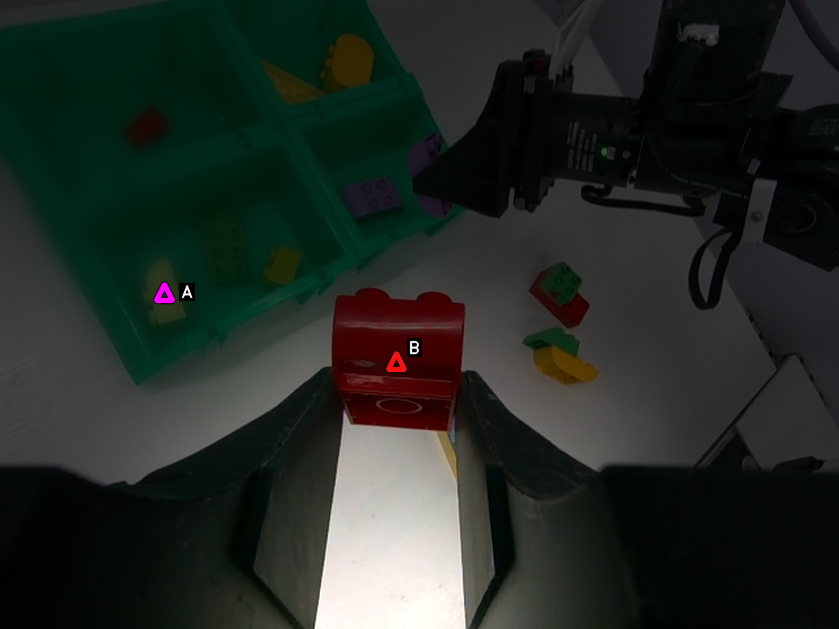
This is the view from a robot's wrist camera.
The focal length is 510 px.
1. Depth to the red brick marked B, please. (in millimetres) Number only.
123
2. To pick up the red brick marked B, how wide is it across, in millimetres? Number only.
31
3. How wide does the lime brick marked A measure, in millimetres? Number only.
26
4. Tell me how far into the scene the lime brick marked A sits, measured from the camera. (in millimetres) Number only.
374
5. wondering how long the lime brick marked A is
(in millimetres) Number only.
47
